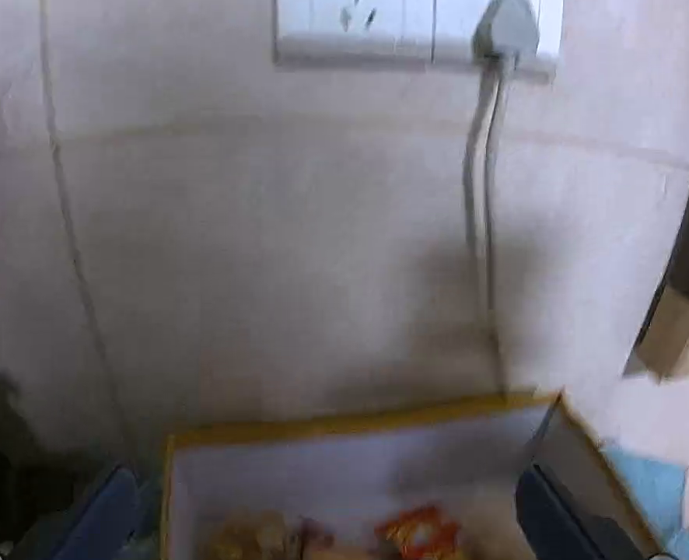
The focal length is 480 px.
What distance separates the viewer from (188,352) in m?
0.315

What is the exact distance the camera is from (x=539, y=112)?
276 millimetres

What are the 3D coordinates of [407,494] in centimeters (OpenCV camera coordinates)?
(5.7, 18.6, 38.7)

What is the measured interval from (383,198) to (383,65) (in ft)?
0.265

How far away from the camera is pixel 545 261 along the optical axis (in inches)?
13.13

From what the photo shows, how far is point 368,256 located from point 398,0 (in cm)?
15.8

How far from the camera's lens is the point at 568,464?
1.135 ft

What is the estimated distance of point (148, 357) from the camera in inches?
12.24

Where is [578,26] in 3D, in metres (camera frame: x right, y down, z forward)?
(0.149, -0.165, 0.249)

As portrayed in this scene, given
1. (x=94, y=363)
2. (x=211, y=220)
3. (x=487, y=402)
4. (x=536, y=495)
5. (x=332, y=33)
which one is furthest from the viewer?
(x=487, y=402)

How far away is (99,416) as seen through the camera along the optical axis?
32.8cm

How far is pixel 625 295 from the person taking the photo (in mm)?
369

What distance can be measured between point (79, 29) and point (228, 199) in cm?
13.4

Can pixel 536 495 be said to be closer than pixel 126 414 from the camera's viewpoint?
Yes

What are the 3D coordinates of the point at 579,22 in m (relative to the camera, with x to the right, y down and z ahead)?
(0.150, -0.168, 0.247)

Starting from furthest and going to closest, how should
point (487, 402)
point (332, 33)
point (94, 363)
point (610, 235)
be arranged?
point (487, 402), point (610, 235), point (94, 363), point (332, 33)

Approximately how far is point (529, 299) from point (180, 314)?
254 millimetres

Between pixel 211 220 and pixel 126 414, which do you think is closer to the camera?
pixel 211 220

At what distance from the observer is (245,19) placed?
221 mm

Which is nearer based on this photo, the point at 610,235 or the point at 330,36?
the point at 330,36

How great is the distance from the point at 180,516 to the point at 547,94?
37.0 centimetres

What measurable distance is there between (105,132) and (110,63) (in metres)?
0.040

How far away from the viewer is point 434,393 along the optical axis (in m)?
0.379
